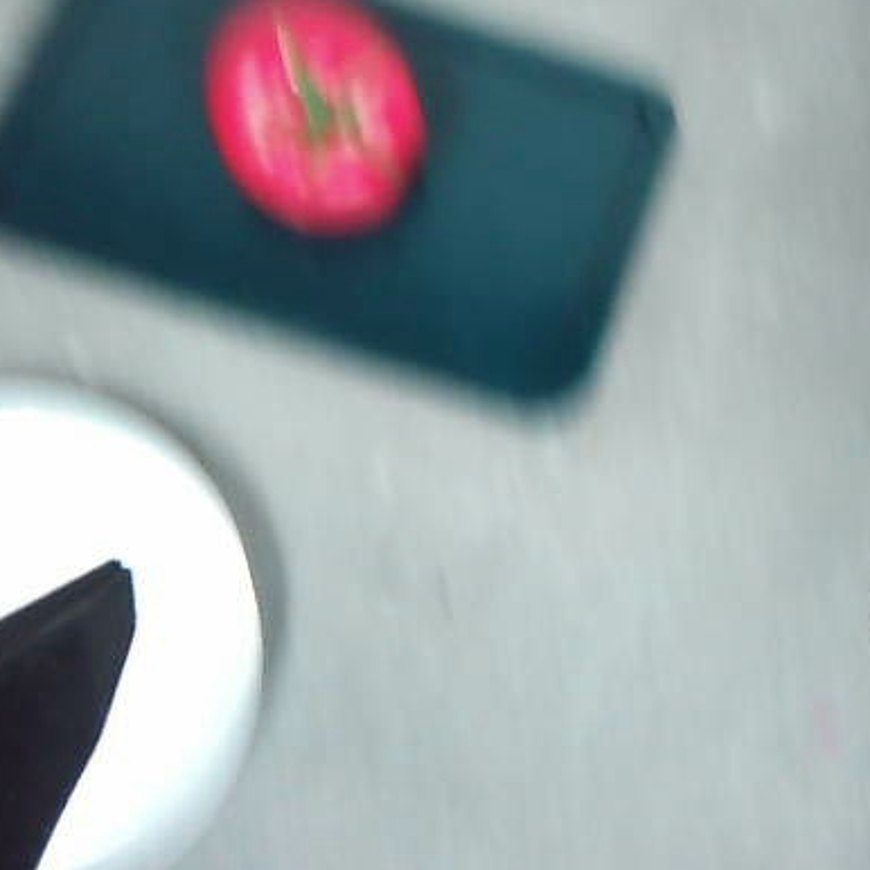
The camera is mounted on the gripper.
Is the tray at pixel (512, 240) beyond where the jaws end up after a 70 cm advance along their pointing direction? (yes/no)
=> No
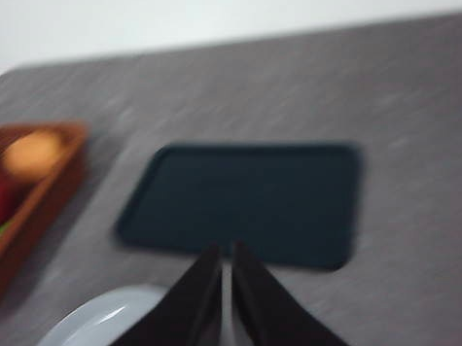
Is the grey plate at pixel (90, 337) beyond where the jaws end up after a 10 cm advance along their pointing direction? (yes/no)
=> Yes
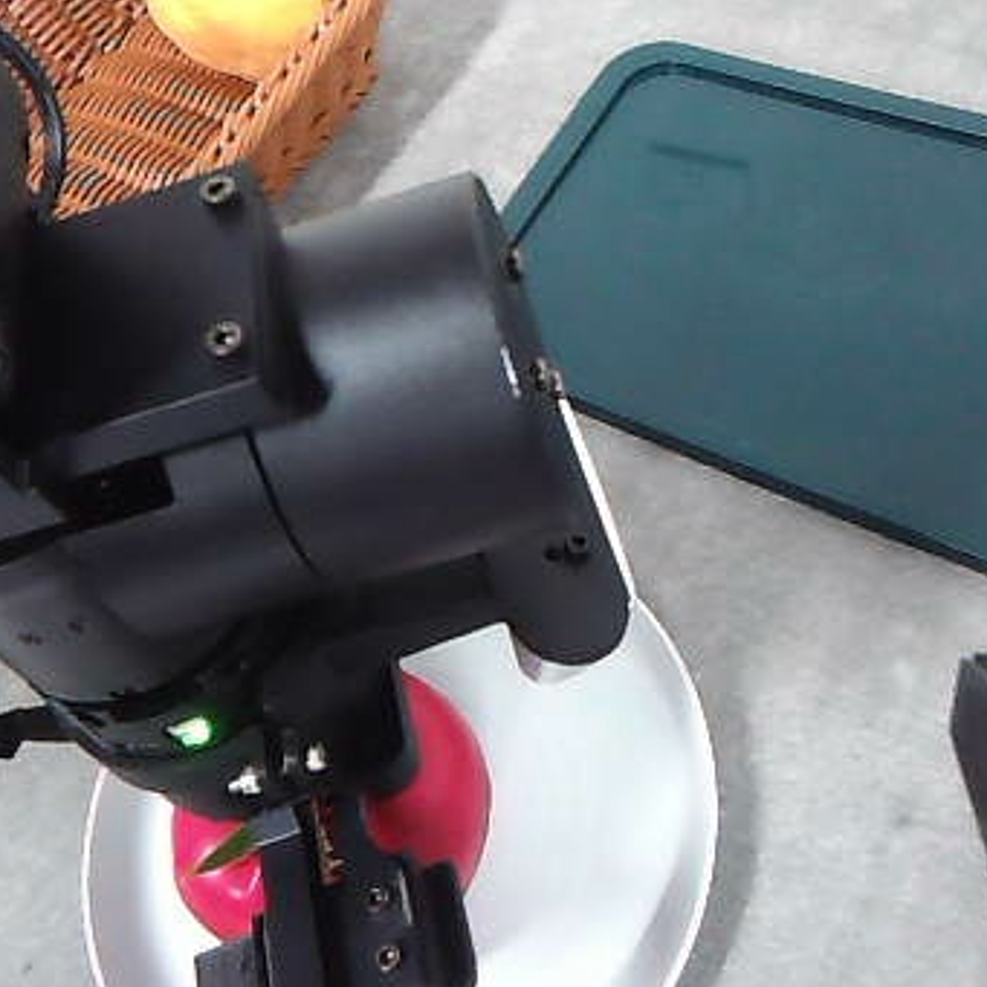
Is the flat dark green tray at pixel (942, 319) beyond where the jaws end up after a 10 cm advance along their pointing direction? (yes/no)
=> Yes
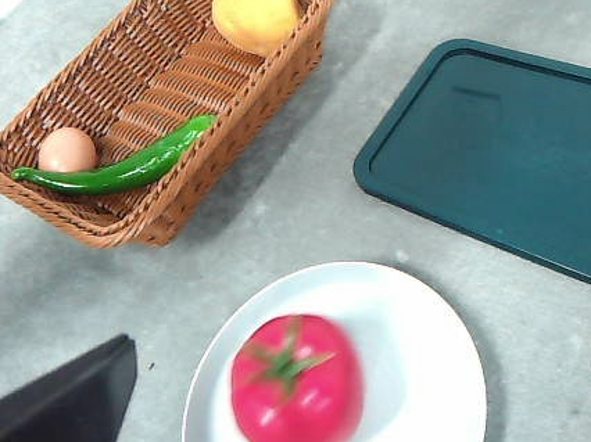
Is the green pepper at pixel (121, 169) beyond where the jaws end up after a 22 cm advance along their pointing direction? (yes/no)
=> Yes
